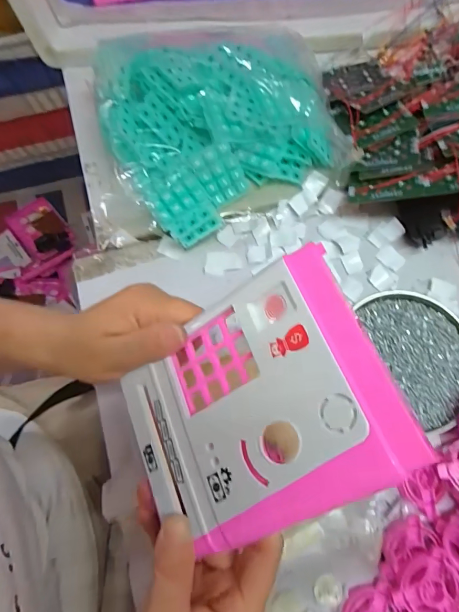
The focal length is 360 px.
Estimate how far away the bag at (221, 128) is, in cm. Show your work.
Edges: (104, 141), (346, 141)
Actual span: about 25.7 cm
Apparent span = 346 - 104 = 242 px
Depth = focal length * actual span / apparent span = 360 * 25.7 / 242 = 38.2 cm
